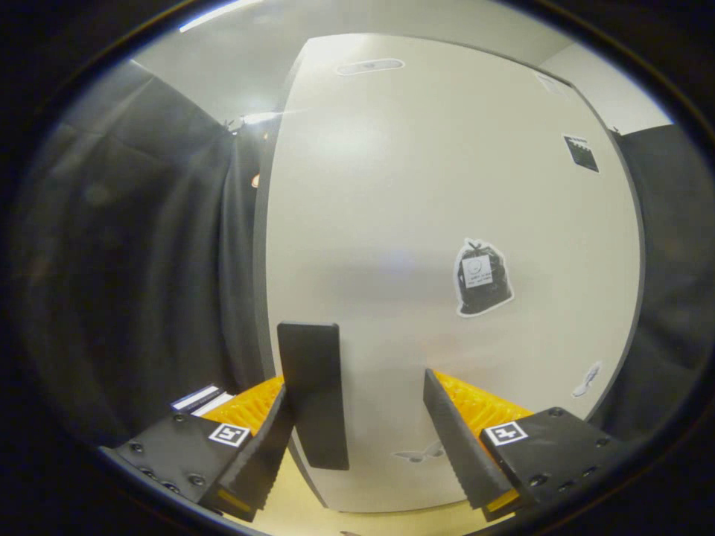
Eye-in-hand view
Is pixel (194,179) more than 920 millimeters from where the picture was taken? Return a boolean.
false
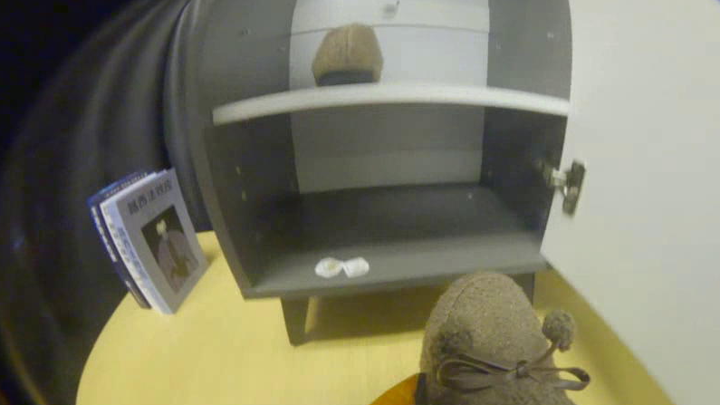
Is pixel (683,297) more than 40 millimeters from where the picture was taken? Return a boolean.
true
